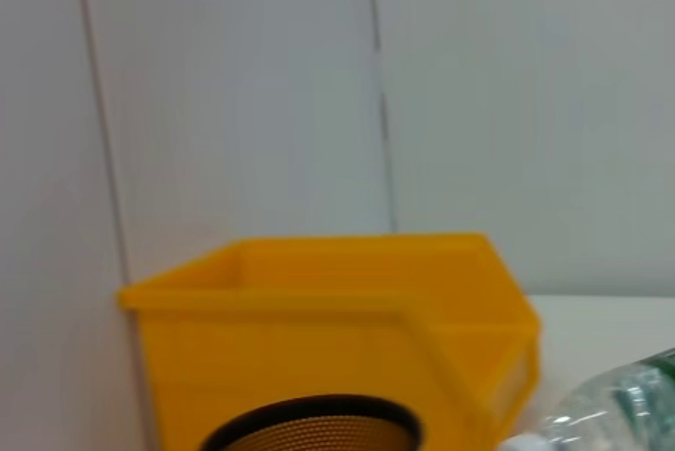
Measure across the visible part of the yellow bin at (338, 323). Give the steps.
Physical size: about 24.2 cm
Edges: (143, 364), (539, 364)
Apparent size = 539 - 143 = 396 px
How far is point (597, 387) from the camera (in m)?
0.47
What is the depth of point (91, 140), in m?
0.51
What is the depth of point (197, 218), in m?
0.60
